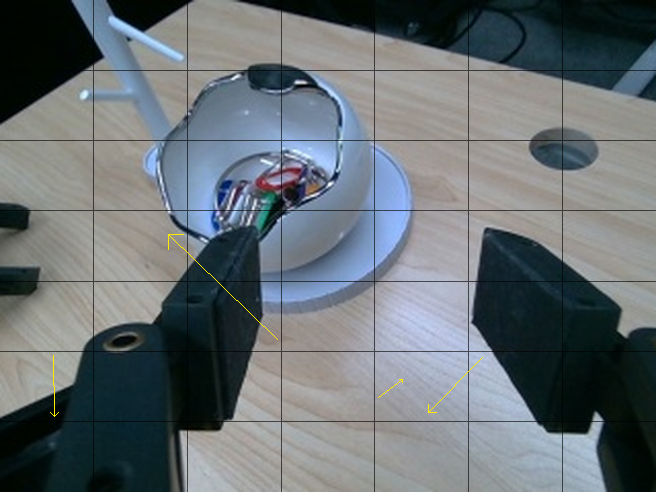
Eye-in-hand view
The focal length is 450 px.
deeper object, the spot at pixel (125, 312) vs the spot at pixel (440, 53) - The spot at pixel (440, 53).
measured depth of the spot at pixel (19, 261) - 37.9 centimetres.
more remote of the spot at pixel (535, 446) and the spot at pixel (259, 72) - The spot at pixel (259, 72).
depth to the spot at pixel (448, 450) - 23.5 centimetres.
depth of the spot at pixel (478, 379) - 25.4 centimetres.
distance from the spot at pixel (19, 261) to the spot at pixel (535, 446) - 40.9 centimetres.
